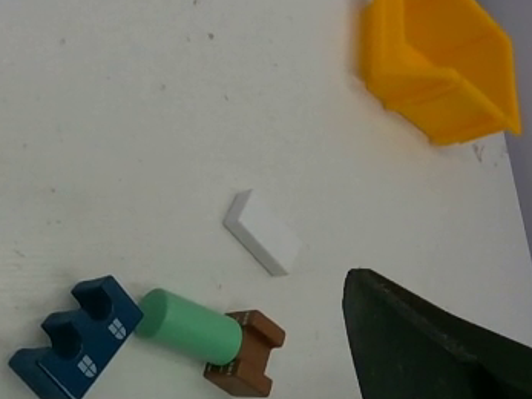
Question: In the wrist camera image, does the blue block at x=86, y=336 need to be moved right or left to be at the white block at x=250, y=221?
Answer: right

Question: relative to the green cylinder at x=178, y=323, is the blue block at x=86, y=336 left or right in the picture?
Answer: left

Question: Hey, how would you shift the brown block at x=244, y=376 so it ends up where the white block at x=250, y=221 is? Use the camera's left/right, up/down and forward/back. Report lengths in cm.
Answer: right 0.9, up 8.9, forward 5.8

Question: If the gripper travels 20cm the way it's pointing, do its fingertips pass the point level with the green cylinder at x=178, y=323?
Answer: yes

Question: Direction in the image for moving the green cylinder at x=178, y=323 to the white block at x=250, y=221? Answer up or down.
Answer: up

